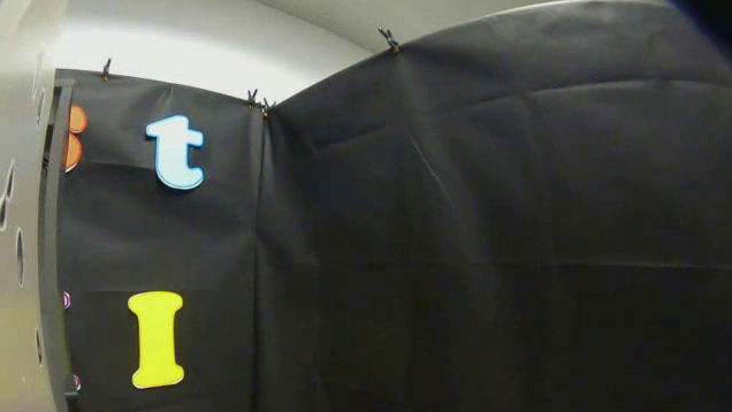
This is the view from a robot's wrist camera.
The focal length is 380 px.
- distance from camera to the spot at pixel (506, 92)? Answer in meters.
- Roughly 0.791 meters.
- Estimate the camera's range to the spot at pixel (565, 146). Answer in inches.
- Roughly 27.5 inches.
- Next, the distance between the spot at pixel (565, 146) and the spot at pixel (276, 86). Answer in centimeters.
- Roughly 128.4 centimeters.
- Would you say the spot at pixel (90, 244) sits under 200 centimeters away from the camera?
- Yes.
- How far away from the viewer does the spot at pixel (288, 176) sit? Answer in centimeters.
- Roughly 135.8 centimeters.
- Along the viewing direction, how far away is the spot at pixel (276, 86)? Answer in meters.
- Roughly 1.610 meters.
